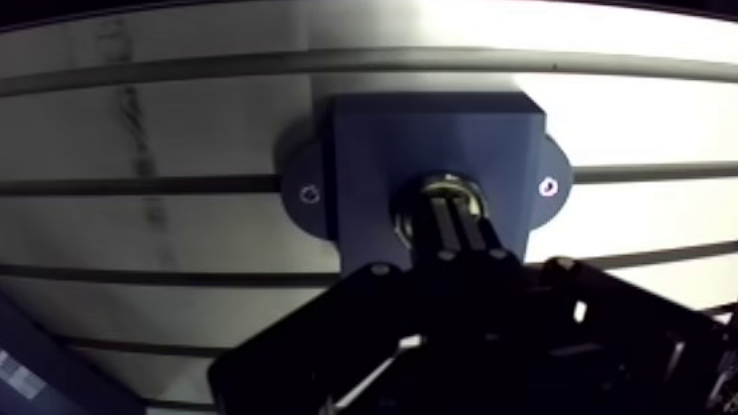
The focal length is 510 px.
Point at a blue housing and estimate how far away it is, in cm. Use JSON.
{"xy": [369, 160], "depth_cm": 17.7}
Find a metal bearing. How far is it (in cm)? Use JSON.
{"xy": [442, 184], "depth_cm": 17.6}
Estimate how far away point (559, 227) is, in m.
0.221
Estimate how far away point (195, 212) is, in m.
0.213
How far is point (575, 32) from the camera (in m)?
0.182
